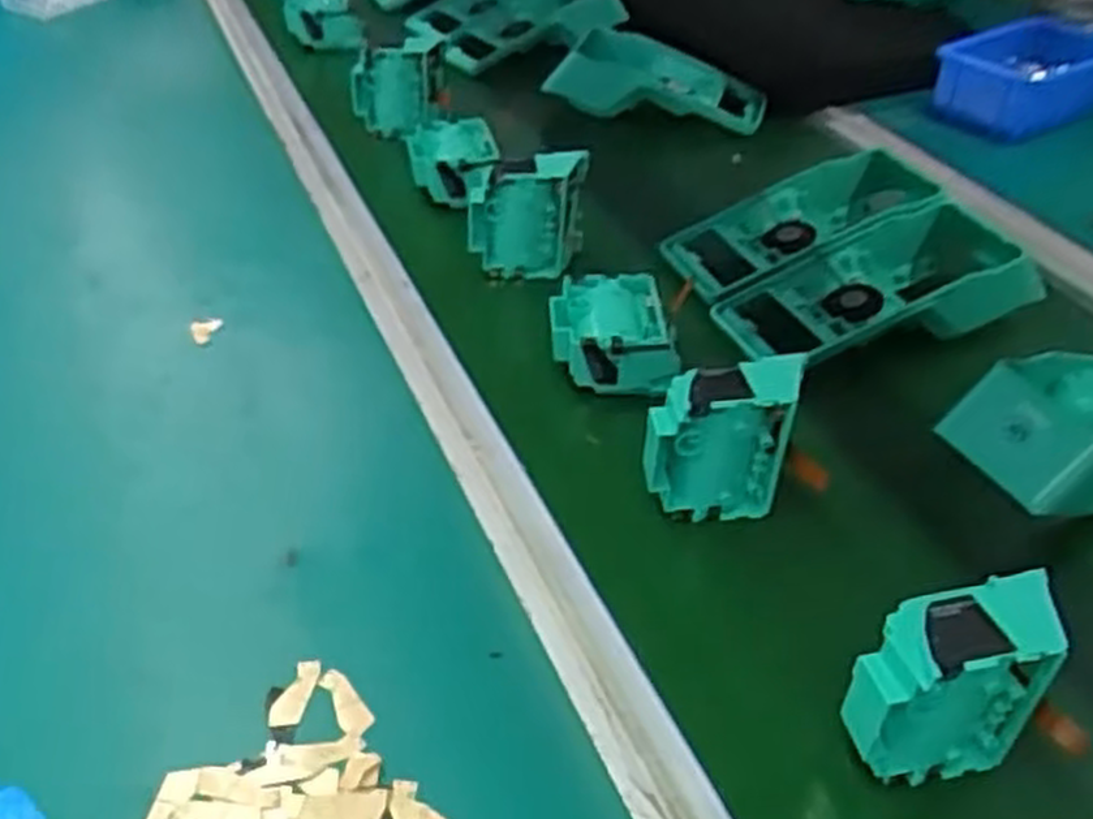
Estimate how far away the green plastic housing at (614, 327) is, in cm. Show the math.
Edges: (550, 336), (674, 336)
Actual span ≈ 7.5 cm
Apparent span = 674 - 550 = 124 px
Focal length ≈ 1030 px
Depth = focal length · actual span / apparent span = 1030 · 7.5 / 124 = 62.3 cm
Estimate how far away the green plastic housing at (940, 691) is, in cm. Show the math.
Edges: (839, 713), (1068, 652)
Actual span ≈ 9.2 cm
Apparent span = √((1068 - 839)² + (713 - 652)²) = 237 px
Depth = focal length · actual span / apparent span = 1030 · 9.2 / 237 = 40.0 cm
